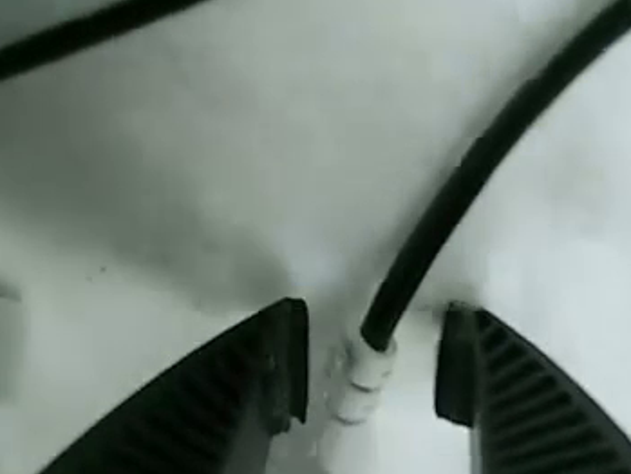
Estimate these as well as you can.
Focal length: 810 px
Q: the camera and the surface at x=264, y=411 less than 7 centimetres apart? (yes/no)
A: No
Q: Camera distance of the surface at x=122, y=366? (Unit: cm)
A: 14.4 centimetres
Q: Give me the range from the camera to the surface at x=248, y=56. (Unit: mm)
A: 96 millimetres
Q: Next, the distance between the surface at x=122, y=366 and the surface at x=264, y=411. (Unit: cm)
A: 3.7 centimetres
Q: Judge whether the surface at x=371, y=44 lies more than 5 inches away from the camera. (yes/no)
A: No
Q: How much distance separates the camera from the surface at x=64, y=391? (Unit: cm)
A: 15.1 centimetres
